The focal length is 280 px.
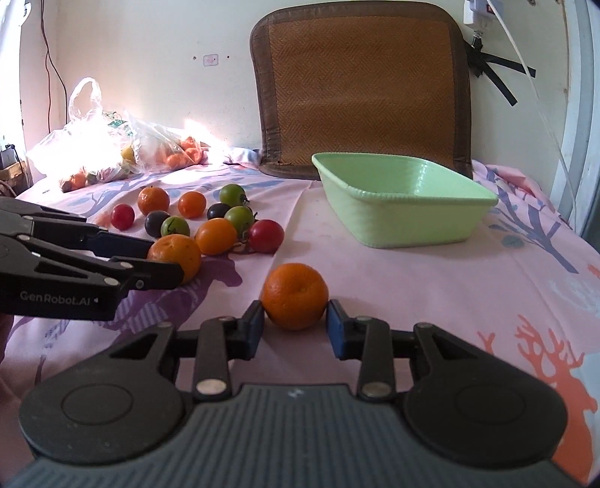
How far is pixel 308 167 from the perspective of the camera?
44.8 cm

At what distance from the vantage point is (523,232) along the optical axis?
0.888 feet

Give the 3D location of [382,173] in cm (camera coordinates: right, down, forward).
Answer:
(12.0, -8.9, 35.4)

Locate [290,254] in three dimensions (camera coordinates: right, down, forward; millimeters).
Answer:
(-2, 11, 227)

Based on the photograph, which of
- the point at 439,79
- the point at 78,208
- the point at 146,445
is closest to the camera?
the point at 146,445

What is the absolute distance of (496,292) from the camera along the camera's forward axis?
0.586 ft

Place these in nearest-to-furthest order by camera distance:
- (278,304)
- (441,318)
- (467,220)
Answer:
(278,304) → (441,318) → (467,220)

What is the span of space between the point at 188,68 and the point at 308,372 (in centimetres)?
58.7

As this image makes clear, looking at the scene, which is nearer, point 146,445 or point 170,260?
point 146,445

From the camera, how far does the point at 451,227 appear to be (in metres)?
0.228

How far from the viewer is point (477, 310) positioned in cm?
16.4

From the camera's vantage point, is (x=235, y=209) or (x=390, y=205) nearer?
(x=390, y=205)

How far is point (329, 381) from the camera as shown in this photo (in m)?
0.129

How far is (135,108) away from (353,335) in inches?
27.00

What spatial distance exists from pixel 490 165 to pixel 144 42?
0.775m

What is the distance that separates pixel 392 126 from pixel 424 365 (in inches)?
17.98

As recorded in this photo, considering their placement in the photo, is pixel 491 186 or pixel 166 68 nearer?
pixel 491 186

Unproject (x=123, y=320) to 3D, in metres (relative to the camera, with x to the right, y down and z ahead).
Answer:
(-0.113, 0.053, 0.157)

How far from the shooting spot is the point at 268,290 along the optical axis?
136 mm

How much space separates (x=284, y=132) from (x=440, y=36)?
1.129ft

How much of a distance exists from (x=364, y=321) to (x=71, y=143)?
0.614 m

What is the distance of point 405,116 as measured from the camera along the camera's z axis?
1.378ft

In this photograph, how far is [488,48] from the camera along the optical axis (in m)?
0.323
